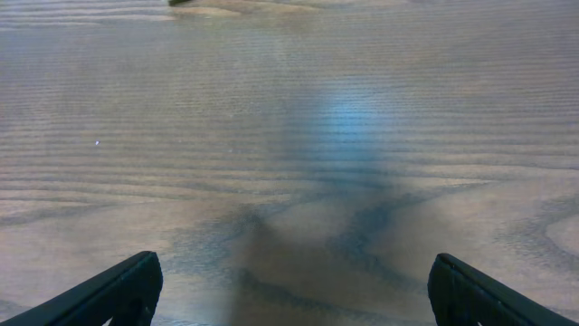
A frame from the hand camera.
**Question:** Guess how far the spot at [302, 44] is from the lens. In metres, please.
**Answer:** 0.253

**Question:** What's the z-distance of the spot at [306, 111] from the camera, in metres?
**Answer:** 0.223

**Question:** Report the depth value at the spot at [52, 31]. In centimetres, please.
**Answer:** 27.3

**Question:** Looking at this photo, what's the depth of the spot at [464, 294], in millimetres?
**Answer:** 76

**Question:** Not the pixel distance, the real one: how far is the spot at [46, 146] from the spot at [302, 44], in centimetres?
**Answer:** 21.6

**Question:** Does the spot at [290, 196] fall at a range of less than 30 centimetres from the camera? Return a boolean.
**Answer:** True

